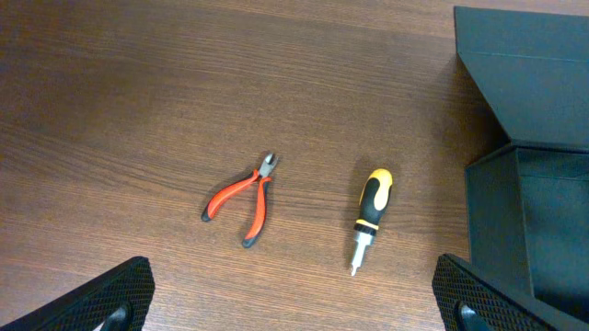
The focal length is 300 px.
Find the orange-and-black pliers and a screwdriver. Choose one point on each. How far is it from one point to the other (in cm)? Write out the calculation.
Orange-and-black pliers: at (260, 174), depth ≈ 34.7 cm
Screwdriver: at (375, 196), depth ≈ 32.1 cm
Gap in the image plane ≈ 12.7 cm
Depth gap = 34.7 − 32.1 = 2.6 cm
Total distance = √(gap in the image plane² + depth gap²) = √(12.7² + 2.6²) = 13.0 cm
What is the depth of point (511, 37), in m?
0.416
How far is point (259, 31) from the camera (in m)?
0.415
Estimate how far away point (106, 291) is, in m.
0.073
